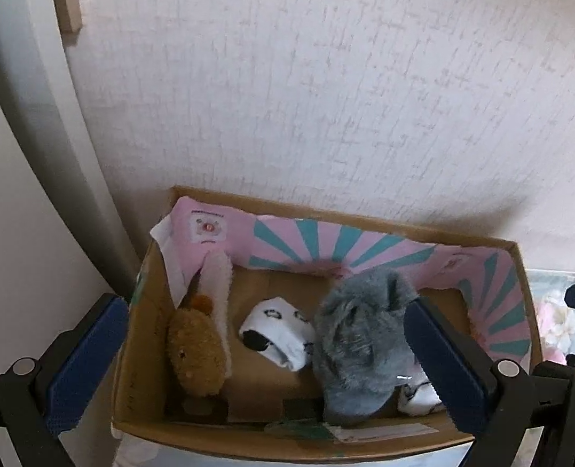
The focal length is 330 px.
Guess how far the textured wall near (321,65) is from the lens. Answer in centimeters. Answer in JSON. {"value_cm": 15.9}
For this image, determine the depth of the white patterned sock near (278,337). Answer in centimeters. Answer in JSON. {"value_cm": 26.4}
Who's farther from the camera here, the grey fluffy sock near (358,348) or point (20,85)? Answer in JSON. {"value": "grey fluffy sock near (358,348)"}
